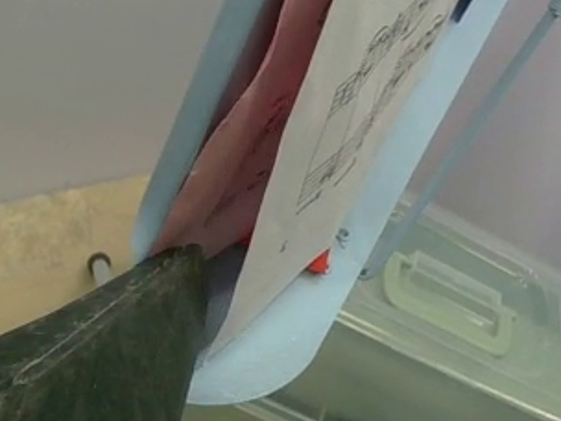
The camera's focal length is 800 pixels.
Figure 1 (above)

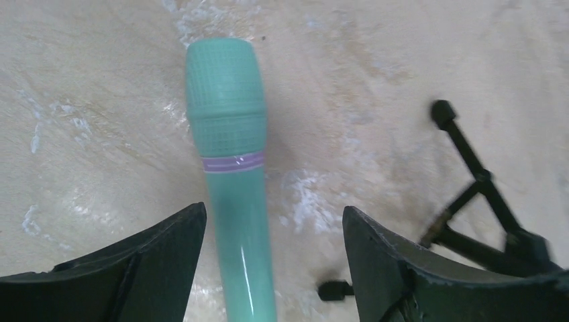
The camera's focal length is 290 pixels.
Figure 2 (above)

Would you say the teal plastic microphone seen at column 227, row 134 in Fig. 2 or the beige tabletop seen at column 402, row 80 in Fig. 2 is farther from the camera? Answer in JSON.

{"value": "beige tabletop"}

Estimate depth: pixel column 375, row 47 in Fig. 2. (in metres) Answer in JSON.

{"value_m": 0.208}

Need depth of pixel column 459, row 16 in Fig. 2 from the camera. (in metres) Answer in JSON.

{"value_m": 0.220}

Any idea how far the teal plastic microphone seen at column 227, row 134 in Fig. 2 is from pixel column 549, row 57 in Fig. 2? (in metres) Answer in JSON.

{"value_m": 0.279}

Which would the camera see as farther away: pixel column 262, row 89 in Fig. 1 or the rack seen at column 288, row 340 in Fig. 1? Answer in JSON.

{"value": "rack seen at column 288, row 340 in Fig. 1"}

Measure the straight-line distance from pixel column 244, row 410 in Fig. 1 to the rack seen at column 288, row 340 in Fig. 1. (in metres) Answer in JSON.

{"value_m": 0.433}

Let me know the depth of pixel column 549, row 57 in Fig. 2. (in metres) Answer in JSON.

{"value_m": 0.244}

